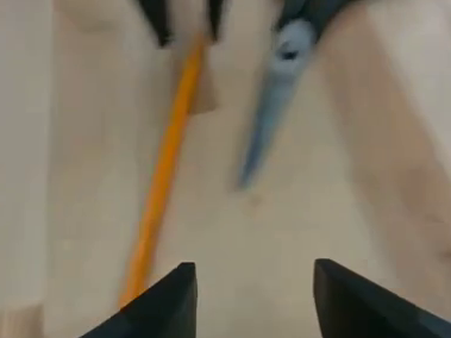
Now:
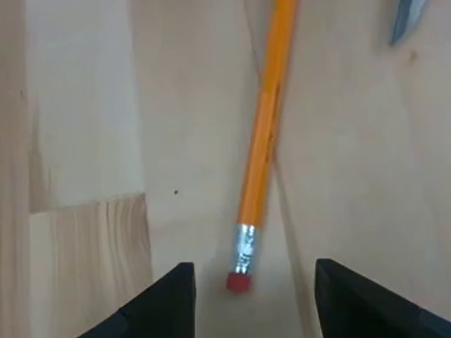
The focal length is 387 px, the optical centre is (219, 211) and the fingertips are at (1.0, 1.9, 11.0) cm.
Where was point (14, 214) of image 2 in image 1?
out of view
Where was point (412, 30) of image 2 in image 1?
[256, 174]
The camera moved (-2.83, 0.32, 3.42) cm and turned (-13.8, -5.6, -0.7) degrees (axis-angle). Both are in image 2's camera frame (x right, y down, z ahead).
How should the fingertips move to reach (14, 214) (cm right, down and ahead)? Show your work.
Match in image 1: out of view, so can't triangulate
Depth by eye ≈ 12.4 cm
Right of the camera = (x − centre x) × depth ÷ focal length = (14 − 219) × 12.4 ÷ 387 = -6.6 cm
Down from the camera = (y − centre y) × depth ÷ focal length = (214 − 211) × 12.4 ÷ 387 = 0.1 cm
From the fingertips = (right, down, depth) − fingertips = (-6.6, 0.1, 12.4) − (1.0, 1.9, 11.0) = (-7.6, -1.8, 1.4) cm
Between the fingers? no
